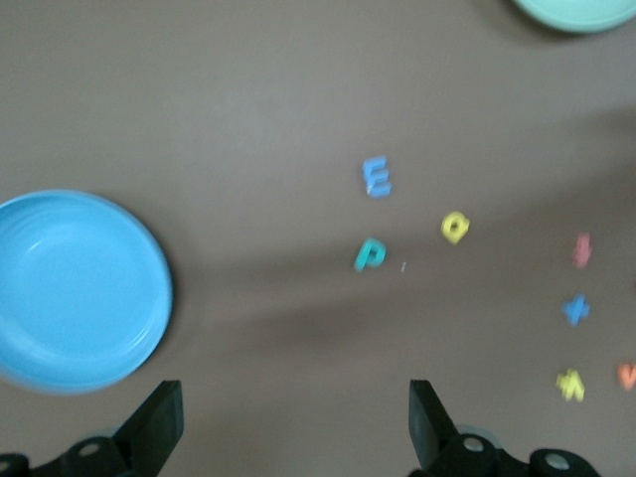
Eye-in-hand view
How much more forward travel do the fingers need to be level with the blue plate located at x=86, y=287?
0.226 m.
Does the end effector have to travel left to line up with the blue plate located at x=86, y=287?
Yes.
